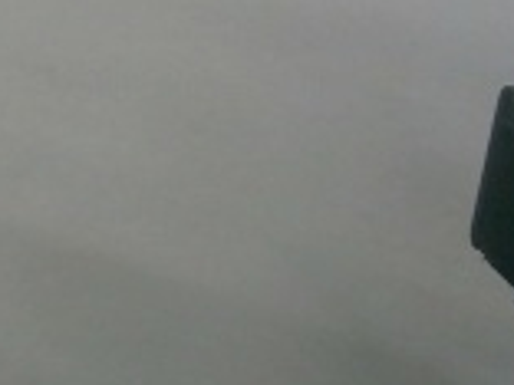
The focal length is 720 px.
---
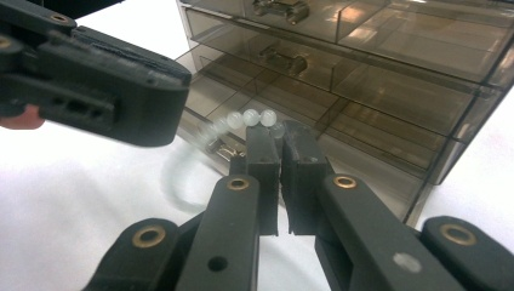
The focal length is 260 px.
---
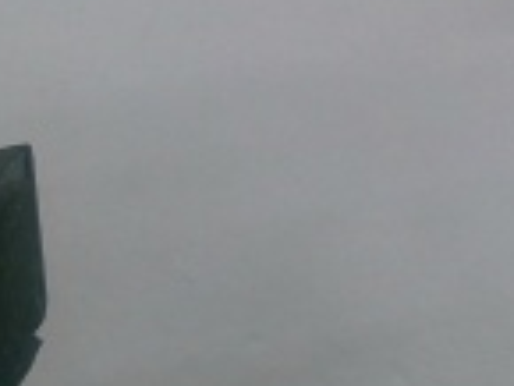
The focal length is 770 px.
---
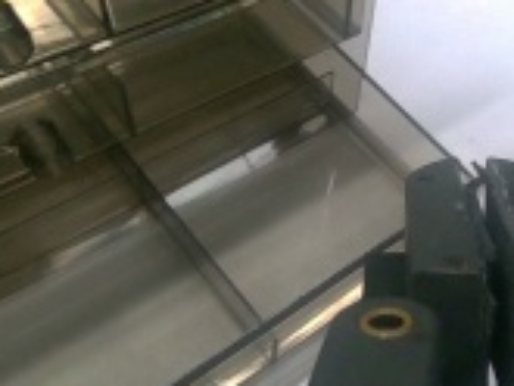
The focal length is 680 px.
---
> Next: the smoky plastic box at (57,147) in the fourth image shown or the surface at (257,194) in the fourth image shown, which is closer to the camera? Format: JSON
{"value": "smoky plastic box at (57,147) in the fourth image shown"}
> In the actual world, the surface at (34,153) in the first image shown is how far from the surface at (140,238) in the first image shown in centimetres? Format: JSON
{"value_cm": 2.6}
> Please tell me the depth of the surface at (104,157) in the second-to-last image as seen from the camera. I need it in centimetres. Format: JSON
{"value_cm": 16.4}
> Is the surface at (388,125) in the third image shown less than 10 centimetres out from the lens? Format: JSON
{"value": false}
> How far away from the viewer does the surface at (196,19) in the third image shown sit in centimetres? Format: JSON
{"value_cm": 19.0}
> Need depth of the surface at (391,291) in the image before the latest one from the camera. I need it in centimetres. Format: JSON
{"value_cm": 14.9}
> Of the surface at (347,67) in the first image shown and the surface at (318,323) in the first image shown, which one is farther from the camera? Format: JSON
{"value": "surface at (347,67) in the first image shown"}
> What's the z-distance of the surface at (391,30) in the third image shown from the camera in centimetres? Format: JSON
{"value_cm": 19.1}
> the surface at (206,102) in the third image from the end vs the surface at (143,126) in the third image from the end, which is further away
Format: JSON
{"value": "surface at (206,102) in the third image from the end"}
